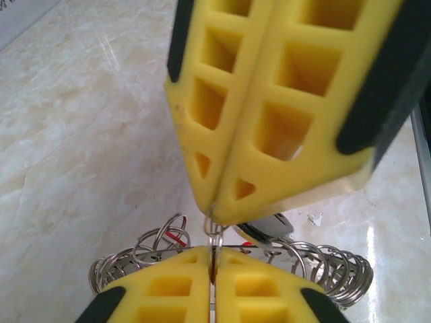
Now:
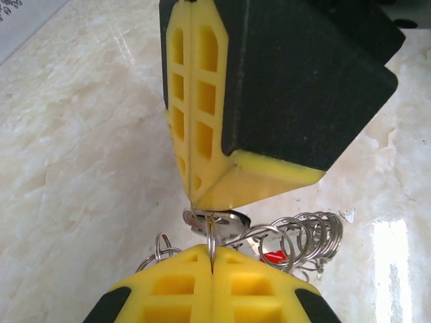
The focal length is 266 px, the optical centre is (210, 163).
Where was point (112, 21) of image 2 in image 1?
[98, 28]
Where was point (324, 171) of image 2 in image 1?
moved
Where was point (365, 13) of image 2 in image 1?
moved
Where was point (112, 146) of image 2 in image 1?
[93, 150]
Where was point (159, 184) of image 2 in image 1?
[139, 188]
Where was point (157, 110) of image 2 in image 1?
[139, 116]
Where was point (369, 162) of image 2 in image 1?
hidden
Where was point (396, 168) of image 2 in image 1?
hidden
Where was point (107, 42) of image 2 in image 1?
[92, 48]
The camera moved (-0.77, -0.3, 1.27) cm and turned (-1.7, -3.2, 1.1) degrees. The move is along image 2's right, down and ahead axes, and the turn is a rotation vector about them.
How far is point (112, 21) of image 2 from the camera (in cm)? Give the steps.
Match in image 1: (98, 28)
Lens distortion: small
Without the rotation = (98, 28) rotated by (1.7, 3.2, -1.1) degrees = (111, 23)
Parallax in y = 23 - 21 = 2 px, too small to triangulate
Estimated depth ~ 51.9 cm
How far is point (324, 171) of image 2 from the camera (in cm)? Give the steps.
Match in image 1: it moved, so can't triangulate
Estimated depth ~ 7.7 cm
